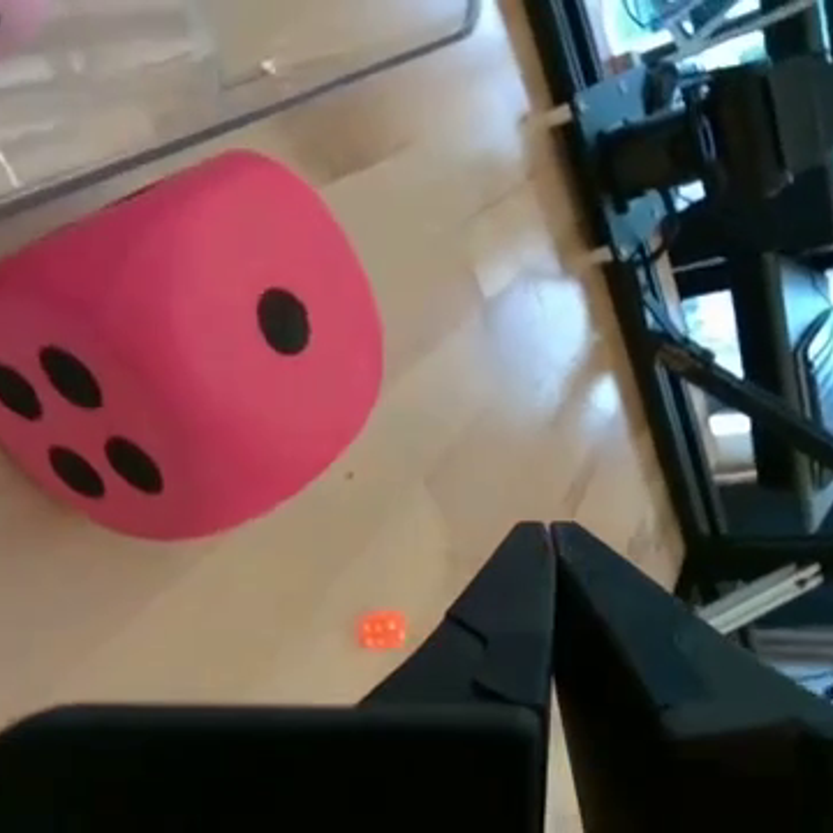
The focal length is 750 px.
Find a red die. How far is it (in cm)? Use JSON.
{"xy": [172, 348], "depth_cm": 17.3}
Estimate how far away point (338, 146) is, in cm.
35.3
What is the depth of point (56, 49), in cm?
23.8
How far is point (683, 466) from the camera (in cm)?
70.4
